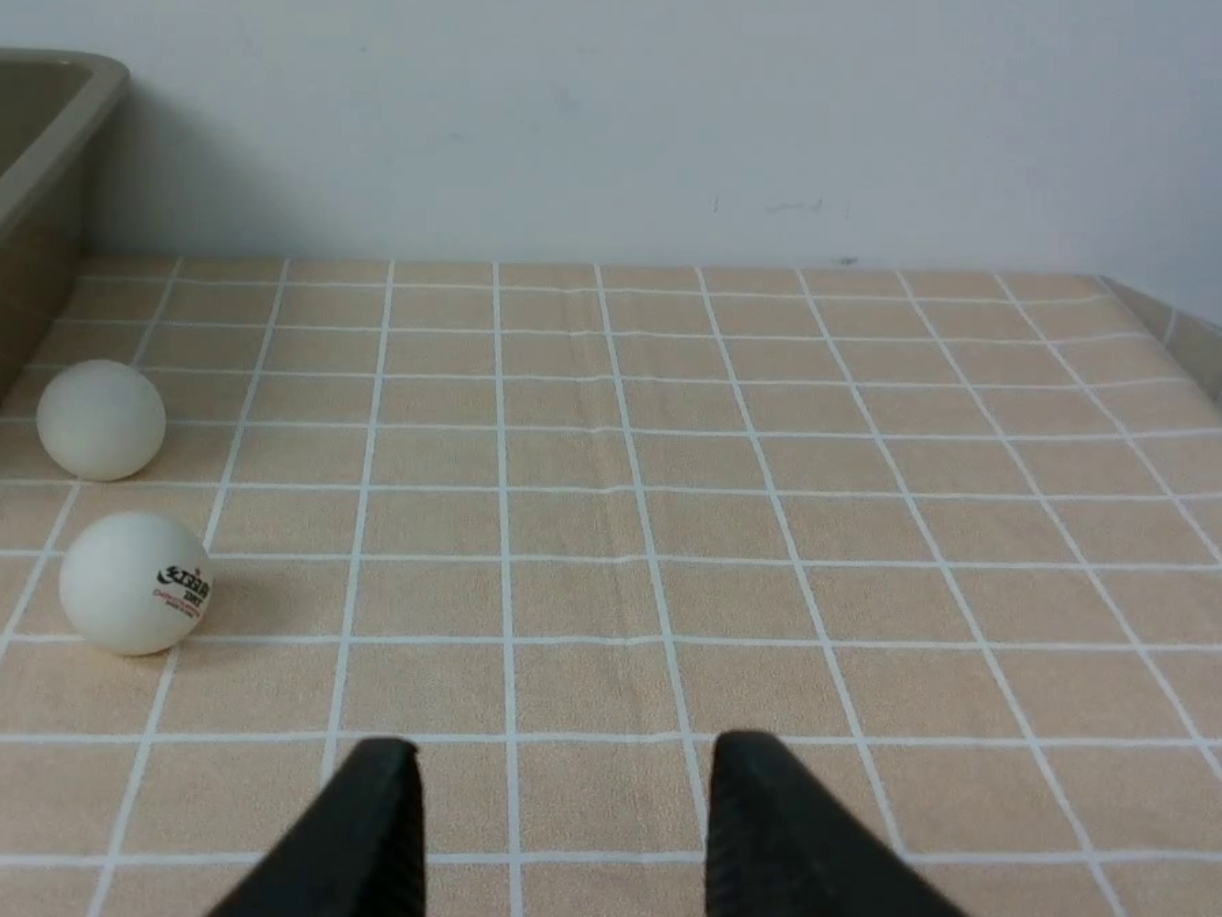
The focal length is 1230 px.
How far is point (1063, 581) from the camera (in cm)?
40.2
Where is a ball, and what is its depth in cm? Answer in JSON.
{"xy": [100, 409], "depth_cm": 40.1}
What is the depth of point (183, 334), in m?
0.51
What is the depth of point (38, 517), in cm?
40.5
